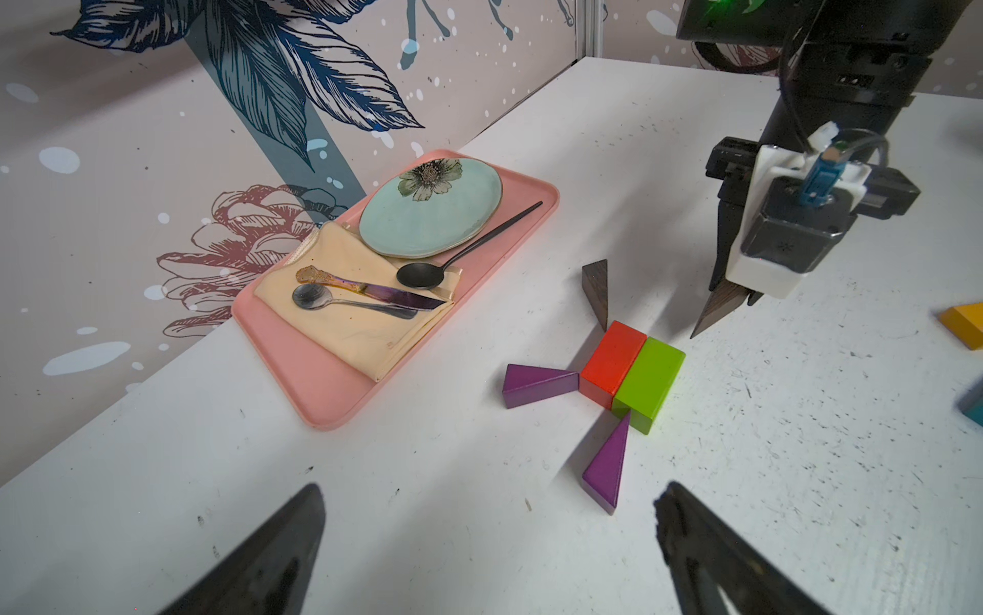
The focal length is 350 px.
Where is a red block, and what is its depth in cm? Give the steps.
Location: (622, 342)
Edge pixels: (591, 398), (629, 327)
Size in the image = √((629 - 591)² + (398 - 327)²) = 81 px
Actual size ≈ 6.4 cm
Distance from the camera = focal length · actual size / size in the image = 350 · 6.4 / 81 = 27.7 cm
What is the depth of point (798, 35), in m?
0.192
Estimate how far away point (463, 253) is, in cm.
41.8
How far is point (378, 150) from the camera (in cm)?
53.1
